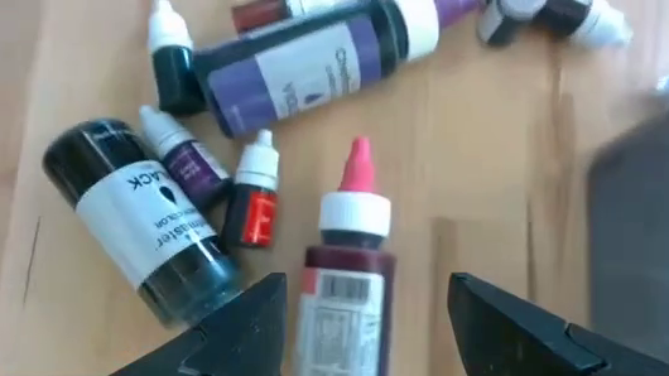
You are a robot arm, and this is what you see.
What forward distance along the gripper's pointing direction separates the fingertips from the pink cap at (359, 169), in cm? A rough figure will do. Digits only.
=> 6
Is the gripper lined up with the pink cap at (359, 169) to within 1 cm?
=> No.
